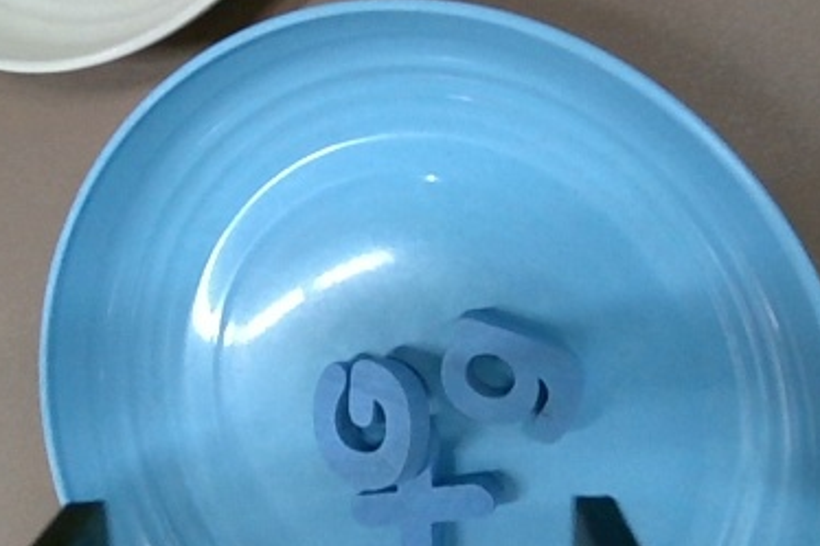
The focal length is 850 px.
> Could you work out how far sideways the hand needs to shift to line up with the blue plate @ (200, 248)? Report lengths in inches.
Estimate: 1.6 in left.
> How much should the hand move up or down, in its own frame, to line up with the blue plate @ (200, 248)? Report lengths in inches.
The gripper should go 1.6 in up.
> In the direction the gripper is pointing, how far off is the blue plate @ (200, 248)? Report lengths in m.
Approx. 0.070 m.
